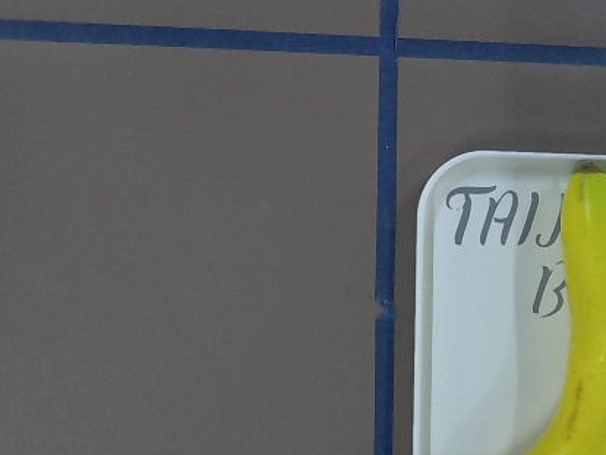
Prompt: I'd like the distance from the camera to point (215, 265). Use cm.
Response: 35.0

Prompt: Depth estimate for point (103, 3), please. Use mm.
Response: 349

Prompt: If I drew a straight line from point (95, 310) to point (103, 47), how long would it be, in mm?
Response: 131

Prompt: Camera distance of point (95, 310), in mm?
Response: 347

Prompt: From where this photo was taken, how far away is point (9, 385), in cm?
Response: 34.6

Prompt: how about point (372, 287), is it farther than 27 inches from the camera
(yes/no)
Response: no

